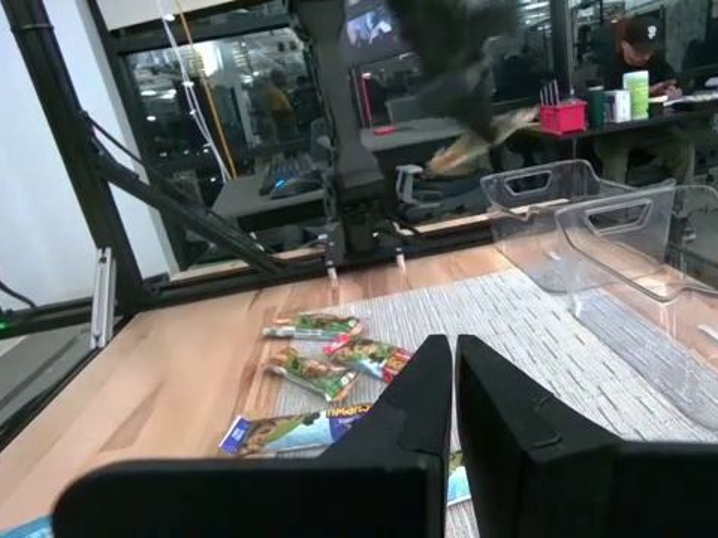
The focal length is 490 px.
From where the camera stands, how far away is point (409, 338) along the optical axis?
1.710ft

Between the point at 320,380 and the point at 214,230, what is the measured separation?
0.38m

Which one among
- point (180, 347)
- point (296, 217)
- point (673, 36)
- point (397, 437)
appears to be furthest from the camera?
point (673, 36)

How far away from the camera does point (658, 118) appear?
2278mm

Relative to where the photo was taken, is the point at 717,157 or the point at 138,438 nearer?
the point at 138,438

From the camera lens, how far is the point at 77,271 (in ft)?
12.73

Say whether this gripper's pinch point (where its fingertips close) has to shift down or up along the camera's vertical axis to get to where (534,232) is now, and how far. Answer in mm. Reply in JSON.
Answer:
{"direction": "up", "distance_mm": 65}

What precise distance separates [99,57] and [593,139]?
353.6 centimetres

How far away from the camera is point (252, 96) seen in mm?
3926

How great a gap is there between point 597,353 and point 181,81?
4164 millimetres

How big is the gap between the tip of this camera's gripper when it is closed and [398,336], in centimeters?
42.7

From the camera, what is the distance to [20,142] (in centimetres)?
354.2

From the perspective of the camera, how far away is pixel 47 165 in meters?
3.70

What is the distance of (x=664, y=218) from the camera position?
529 millimetres

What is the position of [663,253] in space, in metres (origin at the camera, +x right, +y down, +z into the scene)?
(0.367, -0.019, 0.547)

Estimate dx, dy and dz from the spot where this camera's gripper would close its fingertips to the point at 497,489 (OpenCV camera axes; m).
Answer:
(-0.001, 0.013, -0.040)

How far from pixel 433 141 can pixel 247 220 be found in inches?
20.91

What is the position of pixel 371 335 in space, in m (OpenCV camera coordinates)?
(0.016, 0.076, 0.550)

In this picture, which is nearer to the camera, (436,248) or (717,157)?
(436,248)

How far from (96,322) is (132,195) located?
0.21m

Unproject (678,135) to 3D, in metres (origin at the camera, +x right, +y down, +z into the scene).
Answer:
(1.790, -0.752, 2.529)

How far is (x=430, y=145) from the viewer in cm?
128.1

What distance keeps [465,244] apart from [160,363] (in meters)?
0.48

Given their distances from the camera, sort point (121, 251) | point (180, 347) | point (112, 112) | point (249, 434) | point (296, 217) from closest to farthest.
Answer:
point (249, 434) → point (180, 347) → point (121, 251) → point (296, 217) → point (112, 112)

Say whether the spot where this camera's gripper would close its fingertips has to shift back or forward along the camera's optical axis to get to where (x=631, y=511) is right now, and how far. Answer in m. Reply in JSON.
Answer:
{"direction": "back", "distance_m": 0.073}

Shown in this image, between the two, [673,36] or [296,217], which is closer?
[296,217]

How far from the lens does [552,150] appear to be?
253.6 cm
